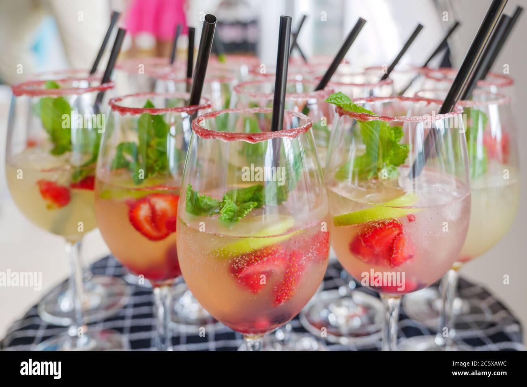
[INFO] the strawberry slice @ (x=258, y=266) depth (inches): 16.0
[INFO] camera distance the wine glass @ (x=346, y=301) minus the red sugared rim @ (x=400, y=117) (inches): 9.3
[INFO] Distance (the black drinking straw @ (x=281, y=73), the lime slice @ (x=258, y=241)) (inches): 3.8
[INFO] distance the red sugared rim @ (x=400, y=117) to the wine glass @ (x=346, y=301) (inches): 10.8
